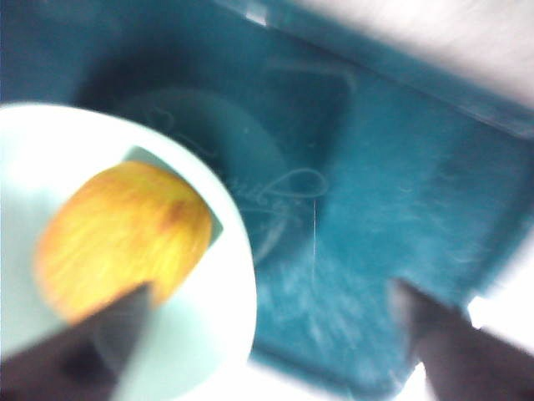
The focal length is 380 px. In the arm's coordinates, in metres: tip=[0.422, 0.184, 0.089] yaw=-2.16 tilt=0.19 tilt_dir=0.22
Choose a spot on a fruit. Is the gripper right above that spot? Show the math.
Fruit: pixel (134, 227)
Going straight down, the gripper lands at: (290, 240)
Gap right in the picture ≈ -0.046 m
Gap up in the picture ≈ 0.020 m
Picture right, in the arm's axes = (cos(yaw), sin(yaw)) = (cos(-2.16), sin(-2.16)) = (-0.556, -0.831)
Picture up, in the arm's axes = (-sin(yaw), cos(yaw)) = (0.831, -0.556)
Move = gap right × picture right + gap up × picture up = -0.046 × (-0.556, -0.831) + 0.020 × (0.831, -0.556) = (0.042, 0.027) m
Goal = tip + move = (0.422, 0.184) + (0.042, 0.027) = (0.464, 0.211) m
Length of the move = √(0.042² + 0.027²) = 0.050 m
Lined up (within 0.02 m)? 0.050 ≥ 0.02, so no
